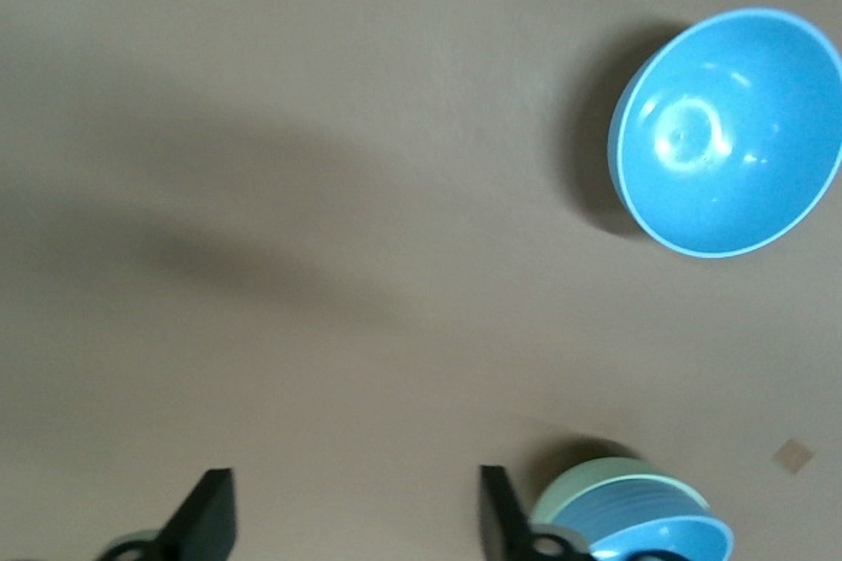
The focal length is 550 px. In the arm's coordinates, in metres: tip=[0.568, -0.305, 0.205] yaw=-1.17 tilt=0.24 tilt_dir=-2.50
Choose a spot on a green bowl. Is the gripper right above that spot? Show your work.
Green bowl: pixel (601, 479)
Spot straight below the gripper: (357, 271)
Error right in the picture ≈ 0.162 m
Error up in the picture ≈ -0.139 m
Picture right, in the arm's axes = (cos(yaw), sin(yaw)) = (cos(-1.17), sin(-1.17)) = (0.390, -0.921)
Picture up, in the arm's axes = (-sin(yaw), cos(yaw)) = (0.921, 0.390)
Move = error right × picture right + error up × picture up = 0.162 × (0.390, -0.921) + (-0.139) × (0.921, 0.390) = (-0.065, -0.203) m
New position = tip + move = (0.568, -0.305) + (-0.065, -0.203) = (0.503, -0.508) m
Length of the move = √((-0.065)² + (-0.203)²) = 0.213 m
Lined up (within 0.02 m)? 0.213 ≥ 0.02, so no
